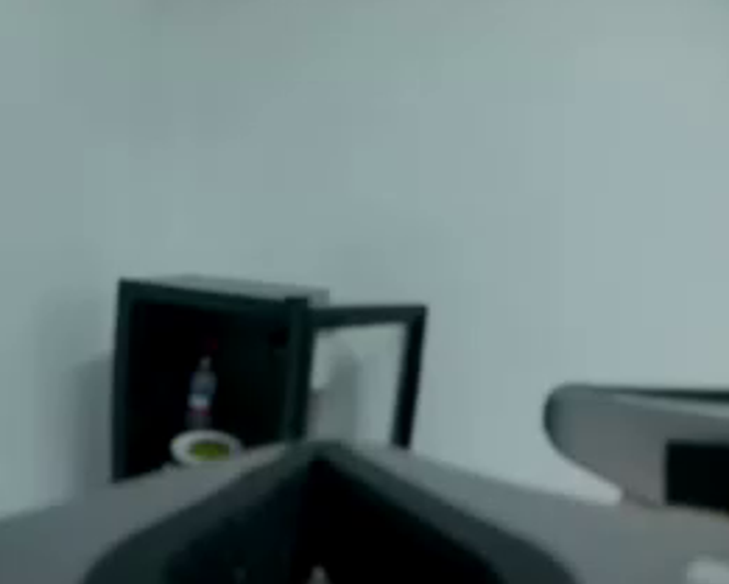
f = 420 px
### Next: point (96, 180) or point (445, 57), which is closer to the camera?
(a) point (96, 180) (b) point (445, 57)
a

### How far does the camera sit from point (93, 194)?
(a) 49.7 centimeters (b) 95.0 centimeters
b

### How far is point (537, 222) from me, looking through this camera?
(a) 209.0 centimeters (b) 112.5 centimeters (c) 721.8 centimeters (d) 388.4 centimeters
b

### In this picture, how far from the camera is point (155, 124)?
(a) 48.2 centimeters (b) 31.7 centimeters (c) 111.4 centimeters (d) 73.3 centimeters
c

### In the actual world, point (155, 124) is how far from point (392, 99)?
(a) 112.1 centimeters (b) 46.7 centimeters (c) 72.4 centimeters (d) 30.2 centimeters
c

